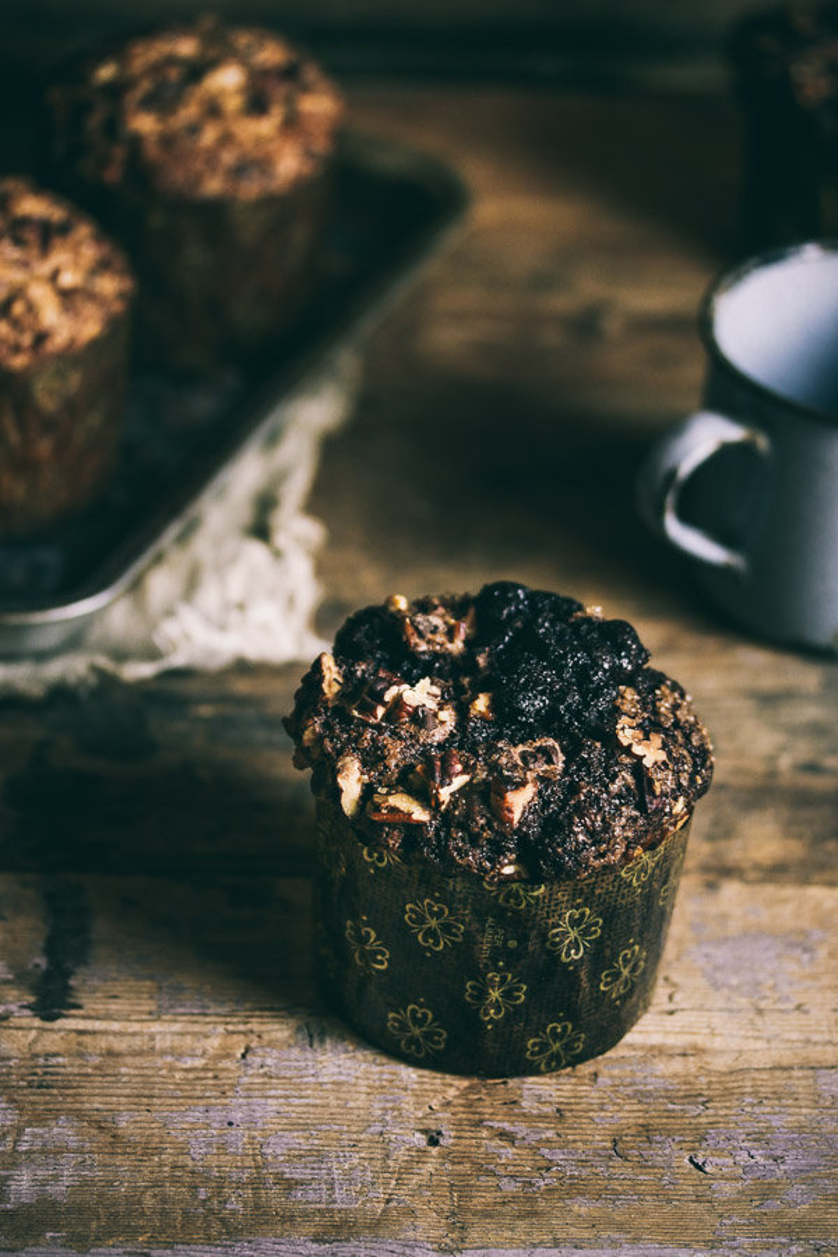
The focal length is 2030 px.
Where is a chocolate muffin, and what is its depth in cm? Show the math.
Location: (496, 826)
Opposite edges: (492, 587), (500, 1073)
Size in the image = √((500 − 492)² + (1073 − 587)²) = 486 px
Physical size ≈ 9.0 cm
Depth = focal length × physical size ÷ size in the image = 2030 × 9.0 ÷ 486 = 37.6 cm
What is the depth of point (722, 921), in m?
0.43
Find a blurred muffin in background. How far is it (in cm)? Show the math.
Location: (203, 180)
Opposite edges: (175, 30), (239, 356)
Size in the image = √((239 − 175)² + (356 − 30)²) = 332 px
Physical size ≈ 8.9 cm
Depth = focal length × physical size ÷ size in the image = 2030 × 8.9 ÷ 332 = 54.4 cm
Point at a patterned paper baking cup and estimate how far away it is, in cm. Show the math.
Location: (488, 953)
Opposite edges: (317, 944), (655, 964)
Size in the image = √((655 − 317)² + (964 − 944)²) = 339 px
Physical size ≈ 6.3 cm
Depth = focal length × physical size ÷ size in the image = 2030 × 6.3 ÷ 339 = 37.7 cm
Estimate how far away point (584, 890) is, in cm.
36.6
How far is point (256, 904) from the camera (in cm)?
42.7
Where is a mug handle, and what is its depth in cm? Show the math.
Location: (680, 471)
Opposite edges: (683, 552), (703, 411)
Size in the image = √((703 − 683)² + (552 − 411)²) = 142 px
Physical size ≈ 3.2 cm
Depth = focal length × physical size ÷ size in the image = 2030 × 3.2 ÷ 142 = 45.7 cm
